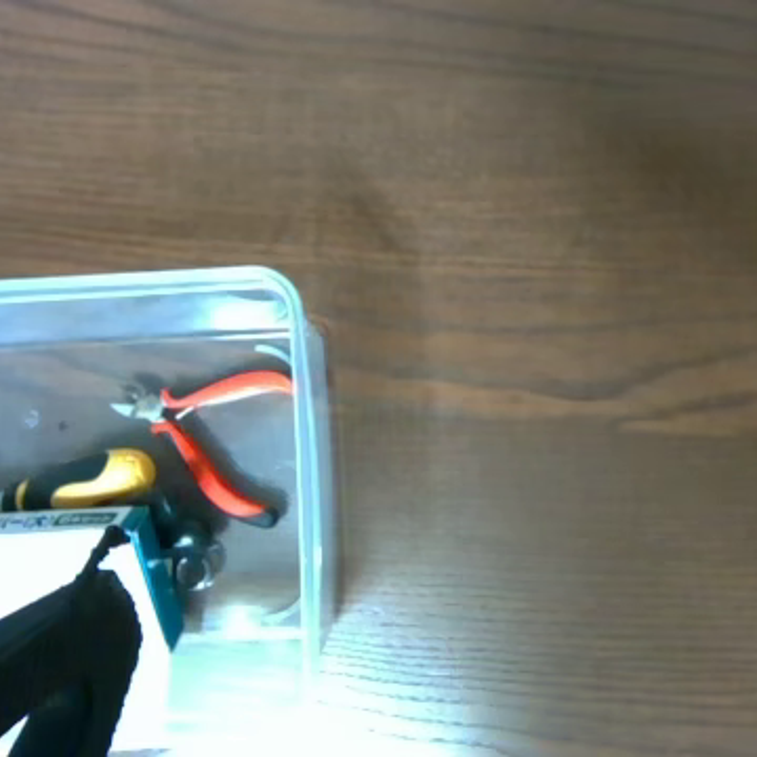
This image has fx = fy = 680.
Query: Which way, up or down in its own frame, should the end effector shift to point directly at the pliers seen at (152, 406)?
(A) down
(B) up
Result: A
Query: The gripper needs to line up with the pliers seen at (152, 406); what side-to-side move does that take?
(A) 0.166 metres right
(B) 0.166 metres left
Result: B
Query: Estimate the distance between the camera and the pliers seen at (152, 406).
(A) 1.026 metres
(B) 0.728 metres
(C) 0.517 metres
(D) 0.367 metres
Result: D
